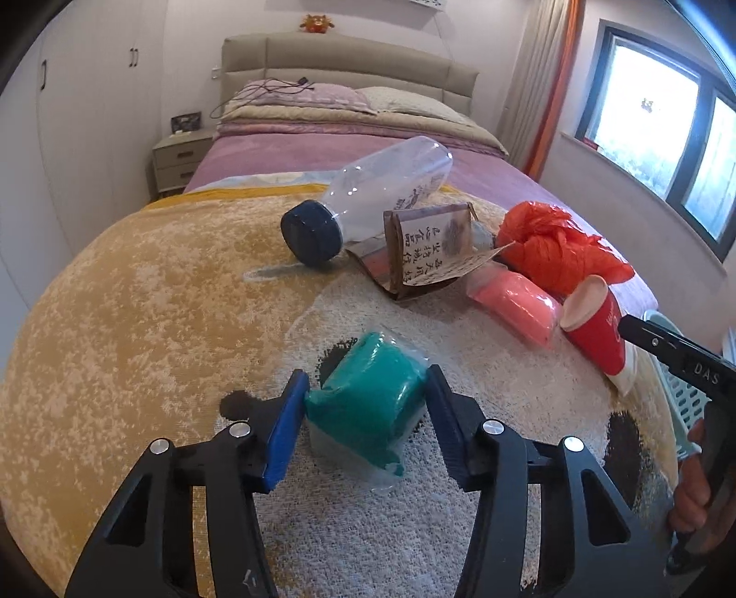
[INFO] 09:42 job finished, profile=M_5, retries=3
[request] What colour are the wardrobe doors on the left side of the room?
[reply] White
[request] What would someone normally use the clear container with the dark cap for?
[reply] It is normally used for holding drinks or other liquids.
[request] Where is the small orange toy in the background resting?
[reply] It is on top of the bed's headboard.
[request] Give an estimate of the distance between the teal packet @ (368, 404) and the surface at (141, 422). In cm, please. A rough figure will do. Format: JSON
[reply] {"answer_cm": 10}
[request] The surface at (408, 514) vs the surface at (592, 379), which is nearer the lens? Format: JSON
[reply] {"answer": "surface at (408, 514)"}
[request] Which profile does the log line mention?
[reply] M_5
